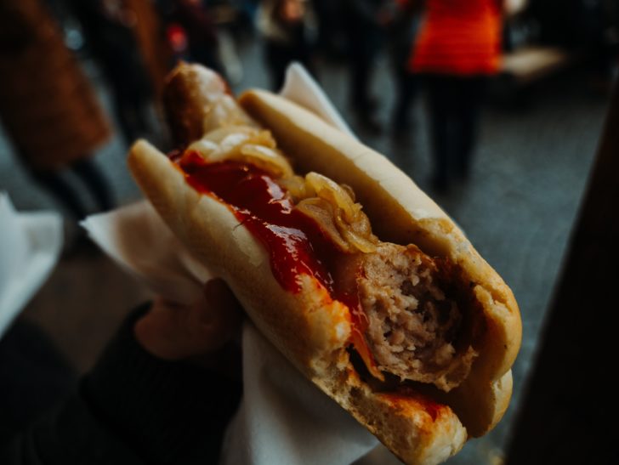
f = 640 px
Where along the depth axis is the toasted bun crust at (407, 228), counting from the camera? Use a full sentence.
The distance between the lens and the toasted bun crust at (407, 228) is 20.0 cm.
